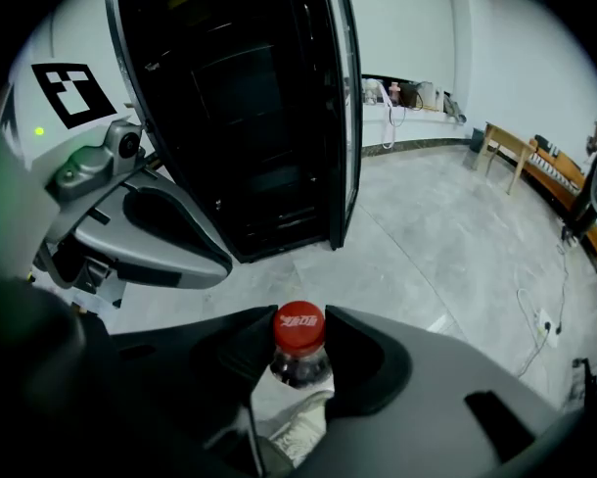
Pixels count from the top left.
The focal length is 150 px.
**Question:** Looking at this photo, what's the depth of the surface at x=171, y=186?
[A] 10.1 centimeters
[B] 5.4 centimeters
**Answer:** [A]

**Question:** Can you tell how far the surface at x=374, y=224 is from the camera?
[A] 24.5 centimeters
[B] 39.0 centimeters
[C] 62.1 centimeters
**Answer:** [C]

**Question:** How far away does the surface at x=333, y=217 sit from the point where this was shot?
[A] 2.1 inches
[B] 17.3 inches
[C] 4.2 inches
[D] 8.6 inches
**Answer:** [B]

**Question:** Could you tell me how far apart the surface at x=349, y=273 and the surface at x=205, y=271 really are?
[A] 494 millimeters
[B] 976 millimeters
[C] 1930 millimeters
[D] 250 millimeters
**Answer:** [A]

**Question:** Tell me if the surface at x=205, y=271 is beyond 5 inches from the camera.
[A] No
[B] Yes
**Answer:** [A]

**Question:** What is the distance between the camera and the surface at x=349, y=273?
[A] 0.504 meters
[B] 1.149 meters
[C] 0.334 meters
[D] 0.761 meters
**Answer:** [A]

